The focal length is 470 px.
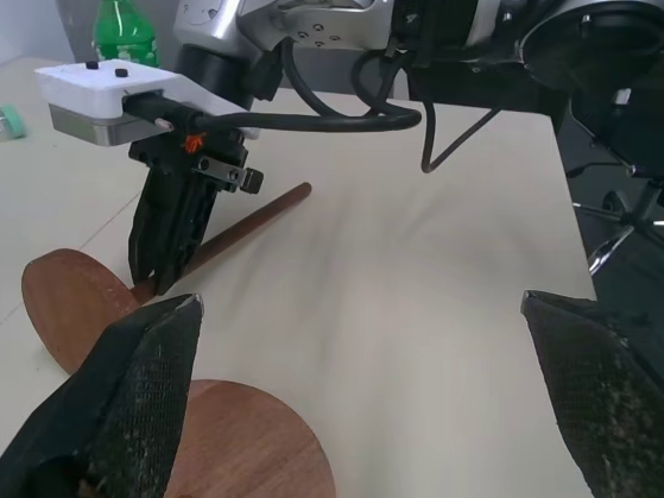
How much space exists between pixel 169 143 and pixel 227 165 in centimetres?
3.4

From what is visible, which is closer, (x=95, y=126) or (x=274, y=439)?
(x=95, y=126)

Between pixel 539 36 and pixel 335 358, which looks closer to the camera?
pixel 539 36

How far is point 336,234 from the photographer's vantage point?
377 mm

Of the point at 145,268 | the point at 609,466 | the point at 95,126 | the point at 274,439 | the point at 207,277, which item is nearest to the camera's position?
the point at 609,466

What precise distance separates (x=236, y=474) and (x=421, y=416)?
10.1cm

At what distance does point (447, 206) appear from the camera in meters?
0.411

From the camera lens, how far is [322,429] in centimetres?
24.2

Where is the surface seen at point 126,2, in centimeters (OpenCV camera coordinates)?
(-20.5, -24.6, 46.9)

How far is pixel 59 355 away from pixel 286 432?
134 mm

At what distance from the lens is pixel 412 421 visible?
248 mm

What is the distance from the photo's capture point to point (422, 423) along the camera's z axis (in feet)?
0.810

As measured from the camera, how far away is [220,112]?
23.5 cm

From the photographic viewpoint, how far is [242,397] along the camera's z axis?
0.245 m

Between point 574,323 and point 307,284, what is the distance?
0.256 metres

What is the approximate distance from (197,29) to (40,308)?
167 millimetres

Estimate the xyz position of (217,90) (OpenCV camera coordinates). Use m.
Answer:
(-0.061, -0.084, 0.251)

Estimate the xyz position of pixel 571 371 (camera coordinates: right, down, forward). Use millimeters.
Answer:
(42, 22, 82)

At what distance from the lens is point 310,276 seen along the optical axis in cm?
33.8

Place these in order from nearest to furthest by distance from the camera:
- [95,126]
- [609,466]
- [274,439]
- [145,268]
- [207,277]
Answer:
[609,466] < [95,126] < [274,439] < [145,268] < [207,277]

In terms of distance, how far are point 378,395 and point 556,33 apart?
0.205 metres

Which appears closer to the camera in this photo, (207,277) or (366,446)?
(366,446)

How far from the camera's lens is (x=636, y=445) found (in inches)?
2.56
